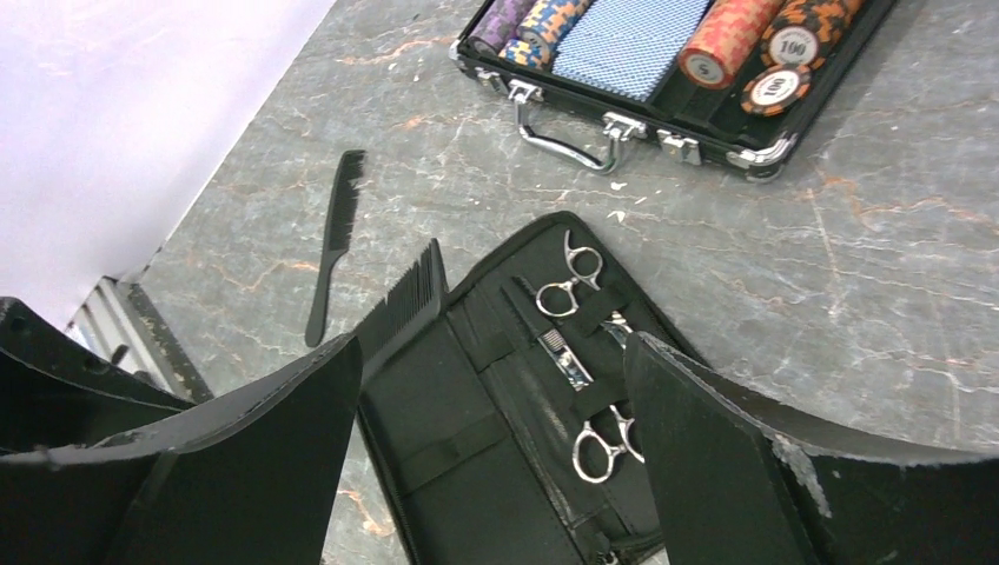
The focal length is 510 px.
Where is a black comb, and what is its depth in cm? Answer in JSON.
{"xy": [342, 212], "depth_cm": 49.9}
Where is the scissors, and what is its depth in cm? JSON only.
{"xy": [615, 326], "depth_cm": 32.1}
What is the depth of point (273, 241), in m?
0.54
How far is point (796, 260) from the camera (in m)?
0.30
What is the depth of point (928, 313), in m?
0.26
